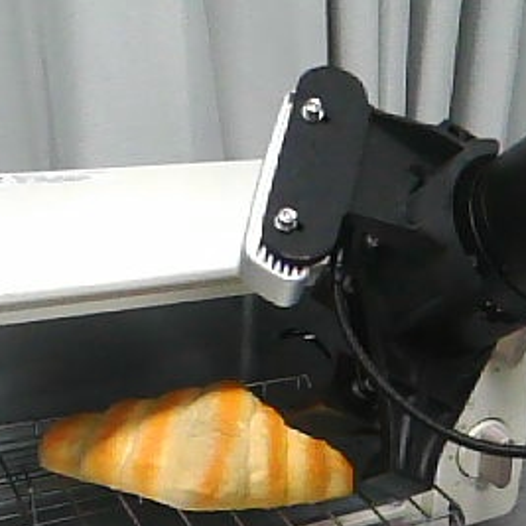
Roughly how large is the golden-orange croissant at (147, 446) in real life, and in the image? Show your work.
True size ~ 14.5 cm
Edges: (40, 446), (329, 446)
Size in pixels = 329 - 40 = 289 px
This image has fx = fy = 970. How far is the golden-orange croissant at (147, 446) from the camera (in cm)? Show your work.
Depth = focal length * true size / size in pixels = 970 * 14.5 / 289 = 48.7 cm
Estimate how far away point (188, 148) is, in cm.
70.3
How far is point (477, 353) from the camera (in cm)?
35.3
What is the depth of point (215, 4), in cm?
69.5
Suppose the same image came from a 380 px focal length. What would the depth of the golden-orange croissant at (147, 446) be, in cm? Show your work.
Depth = focal length * true size / size in pixels = 380 * 14.5 / 289 = 19.1 cm
